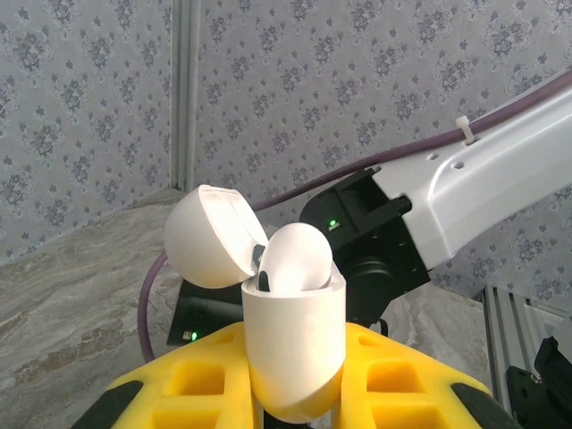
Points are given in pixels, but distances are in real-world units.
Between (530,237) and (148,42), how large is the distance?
0.81m

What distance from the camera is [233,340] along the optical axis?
0.08m

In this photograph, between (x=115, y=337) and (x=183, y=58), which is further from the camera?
(x=183, y=58)

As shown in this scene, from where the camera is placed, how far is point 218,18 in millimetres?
708

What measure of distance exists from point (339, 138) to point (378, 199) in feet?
1.67

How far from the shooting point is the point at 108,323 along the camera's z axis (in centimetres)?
46.2

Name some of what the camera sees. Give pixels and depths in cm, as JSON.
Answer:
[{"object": "open white pebble-shaped case", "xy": [294, 326], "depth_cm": 6.2}]

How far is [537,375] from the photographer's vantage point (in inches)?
19.15

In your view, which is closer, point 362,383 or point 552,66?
point 362,383

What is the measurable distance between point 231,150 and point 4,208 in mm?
436

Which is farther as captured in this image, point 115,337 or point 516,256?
point 516,256

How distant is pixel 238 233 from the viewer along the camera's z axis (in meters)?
0.07

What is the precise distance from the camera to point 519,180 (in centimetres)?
20.2

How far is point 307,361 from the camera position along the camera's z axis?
63 mm

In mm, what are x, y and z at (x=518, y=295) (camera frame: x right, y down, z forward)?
(443, 156, 674)

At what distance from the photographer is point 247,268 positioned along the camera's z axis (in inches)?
2.63

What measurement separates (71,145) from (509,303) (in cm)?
83.5

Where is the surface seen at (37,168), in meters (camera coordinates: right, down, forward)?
(-0.403, -0.074, 0.552)
